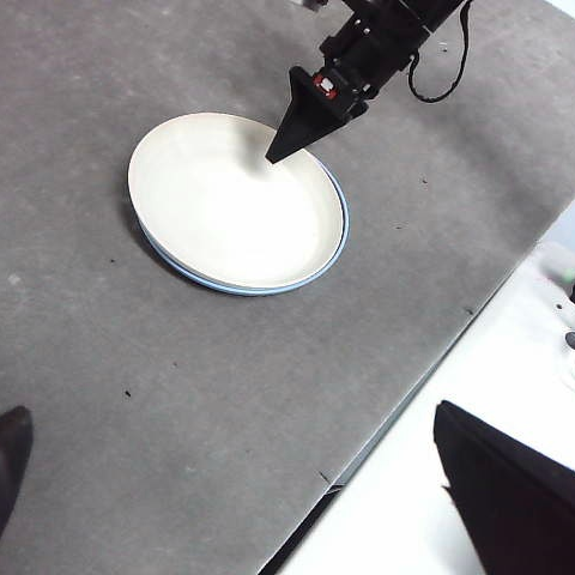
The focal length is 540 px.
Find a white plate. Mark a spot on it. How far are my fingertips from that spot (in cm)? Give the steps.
Where the fingertips would meet: at (239, 418), depth ≈ 12.3 cm
White plate: at (254, 227), depth ≈ 50.6 cm
Forward = object depth - fingertip depth = 50.6 - 12.3 = 38.3 cm
Right of the fingertips ≈ 1.7 cm
Down from the fingertips ≈ -8.7 cm
Total distance = sqrt(forward^2 + right^2 + down^2) = sqrt(38.3^2 + 1.7^2 + (-8.7)^2) = 39.3 cm
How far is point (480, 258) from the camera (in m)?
0.550
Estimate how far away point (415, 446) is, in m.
0.429
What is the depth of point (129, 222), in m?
0.497
